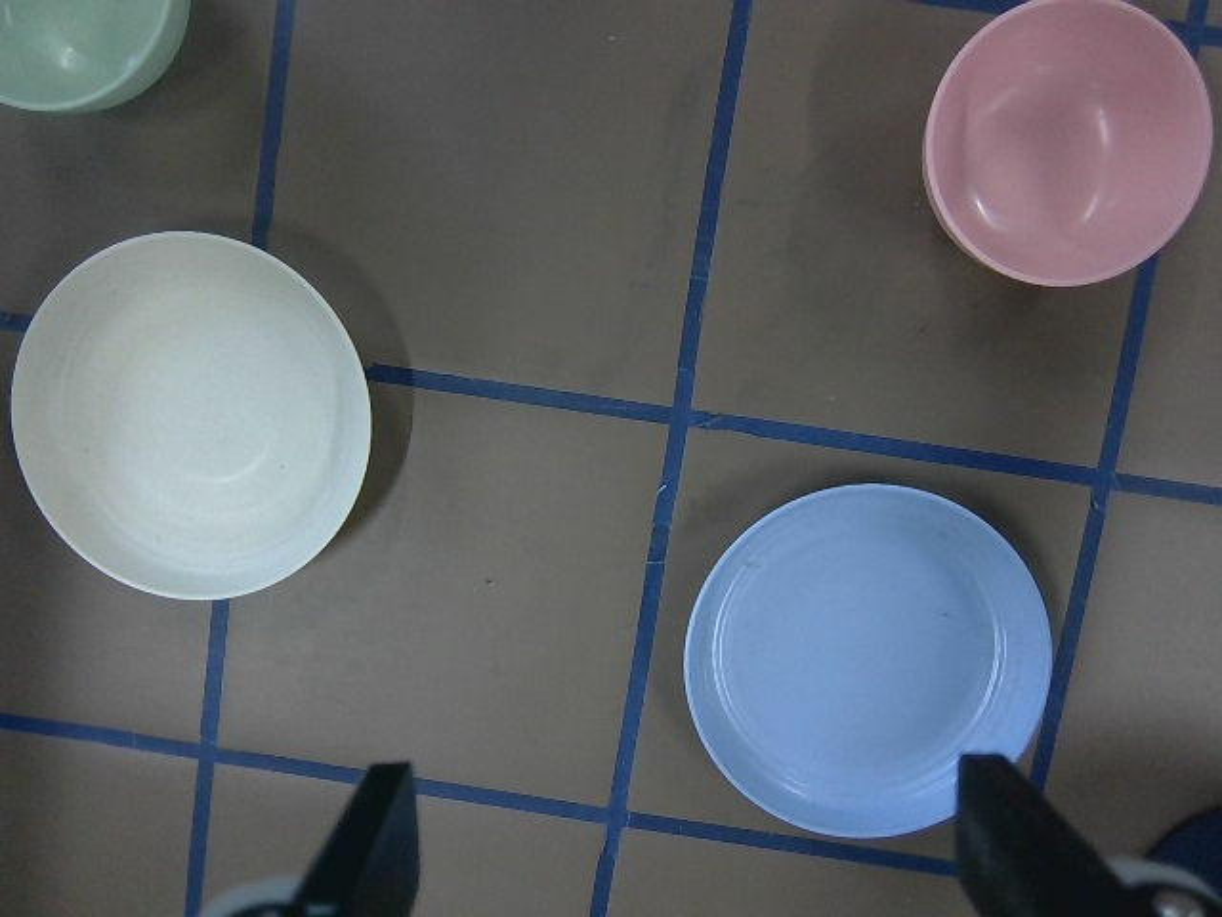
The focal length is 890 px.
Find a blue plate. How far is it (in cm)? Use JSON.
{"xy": [869, 660], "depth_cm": 51.1}
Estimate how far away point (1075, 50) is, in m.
0.439
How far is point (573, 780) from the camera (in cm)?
52.8
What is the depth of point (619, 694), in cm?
52.1
